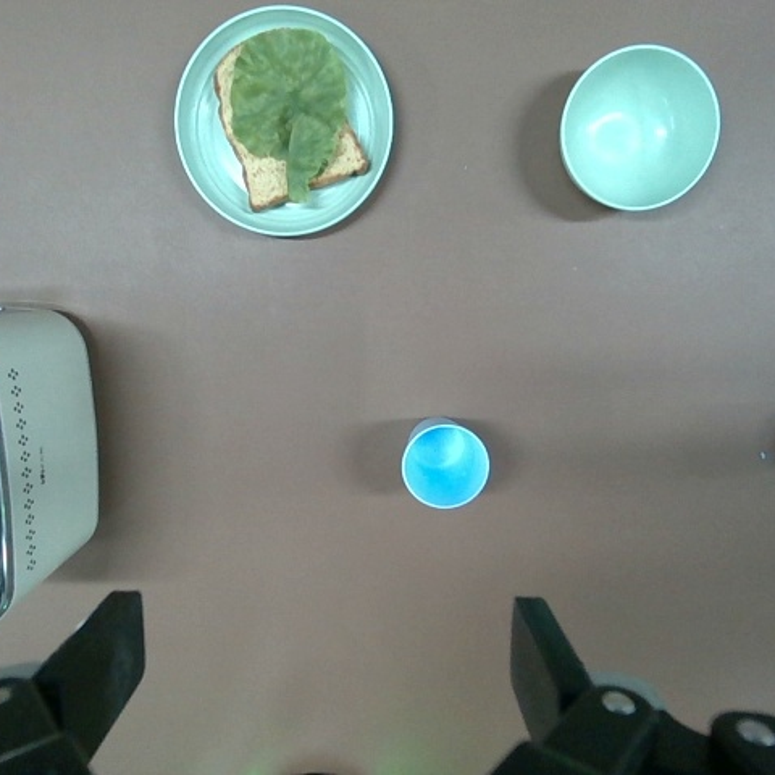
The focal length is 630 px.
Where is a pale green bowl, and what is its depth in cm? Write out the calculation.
Location: (641, 121)
Opposite edges: (640, 46), (640, 209)
Apparent size = 209 − 46 = 163 px
Real size ≈ 13.5 cm
Distance = focal length × real size ÷ apparent size = 630 × 13.5 ÷ 163 = 52.2 cm
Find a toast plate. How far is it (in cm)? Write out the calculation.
Location: (207, 154)
Opposite edges: (175, 121), (393, 121)
Apparent size = 393 − 175 = 218 px
Real size ≈ 19.9 cm
Distance = focal length × real size ÷ apparent size = 630 × 19.9 ÷ 218 = 57.5 cm
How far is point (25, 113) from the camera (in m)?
0.590
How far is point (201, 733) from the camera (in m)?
0.699
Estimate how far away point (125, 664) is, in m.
0.142
